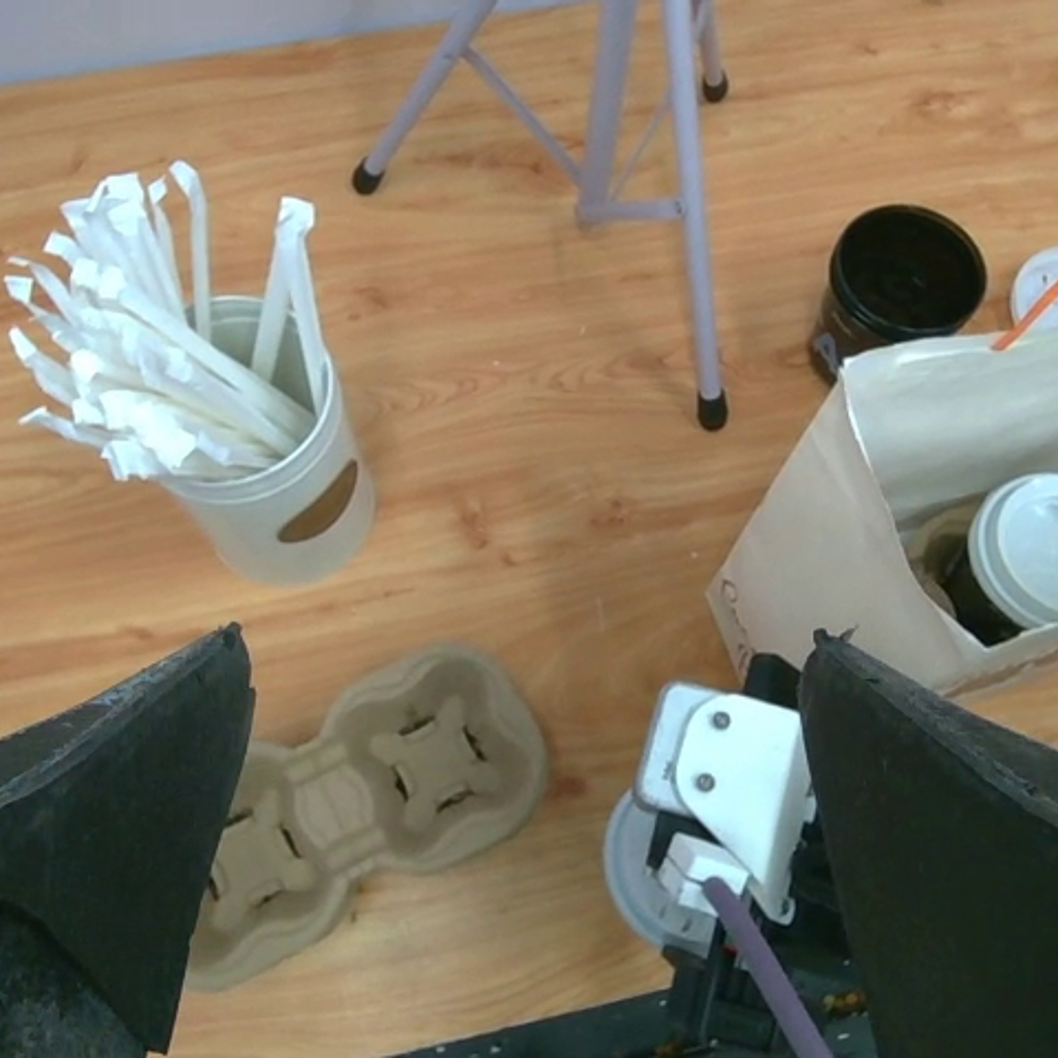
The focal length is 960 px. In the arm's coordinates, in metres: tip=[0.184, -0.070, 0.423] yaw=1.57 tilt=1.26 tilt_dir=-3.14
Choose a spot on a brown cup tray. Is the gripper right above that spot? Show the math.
Brown cup tray: pixel (355, 805)
Going straight down, the gripper lands at: (519, 826)
Offset right in the image ≈ -0.081 m
Offset up in the image ≈ 0.008 m
Image right, in the arm's axes = (cos(yaw), sin(yaw)) = (cos(1.57), sin(1.57)) = (0.001, 1.000)
Image up, in the arm's axes = (-sin(yaw), cos(yaw)) = (-1.000, 0.001)
Move = offset right × image right + offset up × image up = -0.081 × (0.001, 1.000) + 0.008 × (-1.000, 0.001) = (-0.008, -0.081) m
Target = tip + move = (0.184, -0.070) + (-0.008, -0.081) = (0.176, -0.151) m
Length of the move = √((-0.008)² + (-0.081)²) = 0.081 m
Lined up (within 0.02 m)? 0.081 ≥ 0.02, so no
